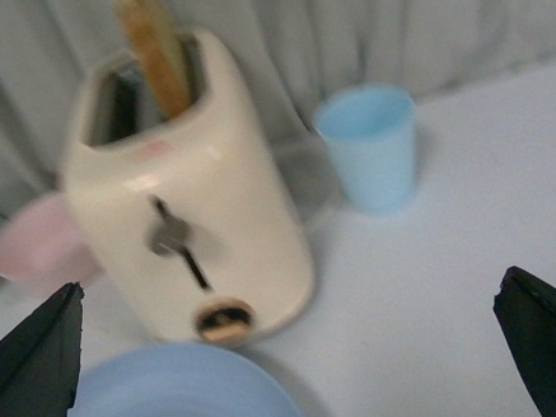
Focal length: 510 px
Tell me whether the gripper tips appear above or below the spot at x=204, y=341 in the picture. above
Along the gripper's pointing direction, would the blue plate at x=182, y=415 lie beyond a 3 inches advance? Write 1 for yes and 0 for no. 1
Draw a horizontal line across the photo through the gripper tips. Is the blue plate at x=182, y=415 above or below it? below
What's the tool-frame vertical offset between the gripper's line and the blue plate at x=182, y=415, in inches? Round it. 10 inches down
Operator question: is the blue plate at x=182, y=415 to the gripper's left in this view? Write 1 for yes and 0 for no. 1
